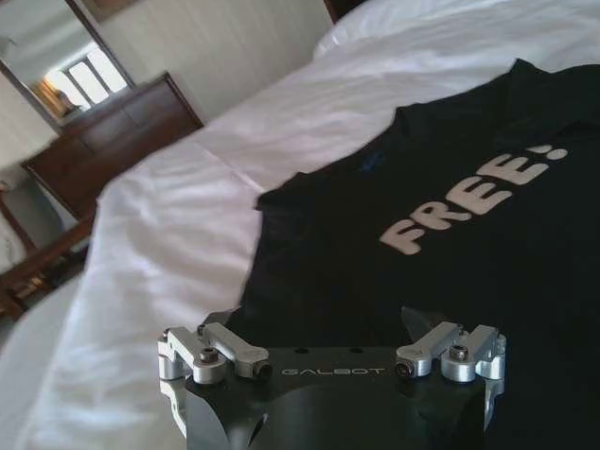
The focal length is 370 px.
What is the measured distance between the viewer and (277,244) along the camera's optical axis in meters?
0.393

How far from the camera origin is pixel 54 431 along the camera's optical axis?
1.132 ft

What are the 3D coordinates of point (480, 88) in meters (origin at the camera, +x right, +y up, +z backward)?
(0.248, 0.189, -0.512)

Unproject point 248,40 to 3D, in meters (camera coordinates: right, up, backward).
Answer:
(-0.446, 1.602, -3.238)

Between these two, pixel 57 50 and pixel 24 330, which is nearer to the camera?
pixel 24 330

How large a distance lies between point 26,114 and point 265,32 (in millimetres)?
2007

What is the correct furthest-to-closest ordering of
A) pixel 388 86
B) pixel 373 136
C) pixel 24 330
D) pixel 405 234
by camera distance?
pixel 24 330 > pixel 388 86 > pixel 373 136 > pixel 405 234

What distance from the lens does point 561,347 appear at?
19.3 centimetres

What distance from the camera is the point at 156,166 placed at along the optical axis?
3.763ft

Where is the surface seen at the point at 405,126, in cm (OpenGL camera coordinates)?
(14.1, 13.2, -49.9)

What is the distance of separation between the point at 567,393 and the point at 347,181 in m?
0.321

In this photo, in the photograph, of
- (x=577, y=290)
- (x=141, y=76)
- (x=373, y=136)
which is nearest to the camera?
(x=577, y=290)

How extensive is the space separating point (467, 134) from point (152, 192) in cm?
75.8

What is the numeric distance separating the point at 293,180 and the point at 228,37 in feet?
10.303

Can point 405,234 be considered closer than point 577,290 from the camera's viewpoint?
No

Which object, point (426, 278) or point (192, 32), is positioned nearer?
point (426, 278)

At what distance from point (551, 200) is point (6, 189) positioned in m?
2.799

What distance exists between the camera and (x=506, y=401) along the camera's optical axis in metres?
0.184

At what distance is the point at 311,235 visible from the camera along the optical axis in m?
0.374

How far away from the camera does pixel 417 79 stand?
0.645m

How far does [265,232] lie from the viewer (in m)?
0.424

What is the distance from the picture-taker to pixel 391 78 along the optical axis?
2.381 ft

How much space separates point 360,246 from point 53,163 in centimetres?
284.9
